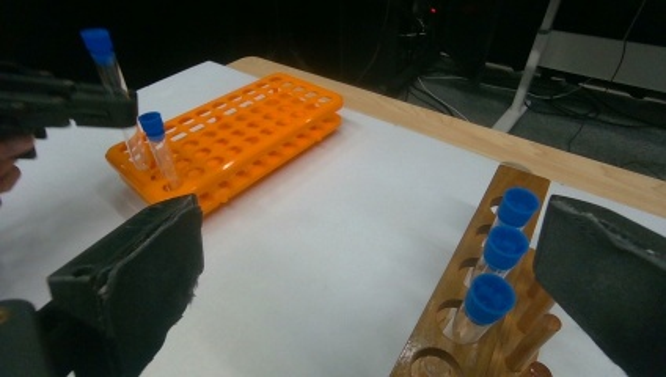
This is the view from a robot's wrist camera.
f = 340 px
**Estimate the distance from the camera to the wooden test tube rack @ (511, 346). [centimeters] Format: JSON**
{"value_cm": 22.2}

